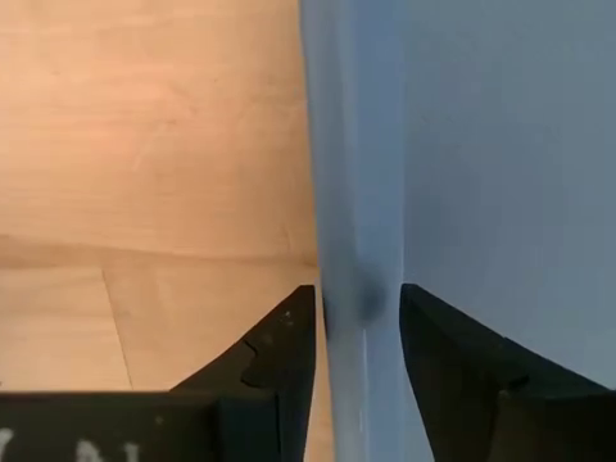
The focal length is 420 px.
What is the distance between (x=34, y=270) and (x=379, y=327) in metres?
0.10

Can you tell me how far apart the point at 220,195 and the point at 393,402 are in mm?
85

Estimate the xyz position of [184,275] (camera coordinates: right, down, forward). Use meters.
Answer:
(-0.035, 0.013, 0.120)

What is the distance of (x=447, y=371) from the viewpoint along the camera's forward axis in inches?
2.89

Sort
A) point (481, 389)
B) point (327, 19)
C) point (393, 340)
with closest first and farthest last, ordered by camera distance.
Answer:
point (481, 389), point (327, 19), point (393, 340)

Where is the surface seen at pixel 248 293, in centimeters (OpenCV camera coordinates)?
(-1.7, 1.8, 12.1)

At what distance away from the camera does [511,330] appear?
121 millimetres

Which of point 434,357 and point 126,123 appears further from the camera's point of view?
point 126,123

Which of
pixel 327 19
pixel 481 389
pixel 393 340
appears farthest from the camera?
pixel 393 340

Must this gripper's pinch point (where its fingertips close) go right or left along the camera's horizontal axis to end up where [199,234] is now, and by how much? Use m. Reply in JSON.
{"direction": "left", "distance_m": 0.043}

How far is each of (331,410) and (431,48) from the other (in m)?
0.11

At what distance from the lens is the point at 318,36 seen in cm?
9.8

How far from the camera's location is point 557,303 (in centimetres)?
11.7

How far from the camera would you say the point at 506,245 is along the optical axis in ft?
0.37

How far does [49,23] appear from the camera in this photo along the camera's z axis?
0.10 meters

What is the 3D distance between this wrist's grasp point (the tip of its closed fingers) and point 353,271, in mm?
12

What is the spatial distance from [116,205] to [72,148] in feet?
0.06

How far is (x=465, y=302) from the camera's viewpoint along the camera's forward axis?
0.390 ft

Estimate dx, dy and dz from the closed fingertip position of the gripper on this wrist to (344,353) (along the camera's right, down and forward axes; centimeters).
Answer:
(-0.2, 1.8, 1.8)

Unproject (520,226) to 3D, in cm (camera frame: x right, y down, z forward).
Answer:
(5.7, -0.1, 11.0)

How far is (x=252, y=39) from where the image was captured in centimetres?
9.8

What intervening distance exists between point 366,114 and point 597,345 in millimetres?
98

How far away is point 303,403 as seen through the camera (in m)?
0.08

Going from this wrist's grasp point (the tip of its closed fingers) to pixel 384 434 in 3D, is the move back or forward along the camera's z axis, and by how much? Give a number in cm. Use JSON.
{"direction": "forward", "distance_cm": 2.8}

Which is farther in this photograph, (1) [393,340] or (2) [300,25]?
(1) [393,340]

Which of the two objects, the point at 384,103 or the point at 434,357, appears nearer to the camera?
the point at 434,357

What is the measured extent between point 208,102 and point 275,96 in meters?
0.02
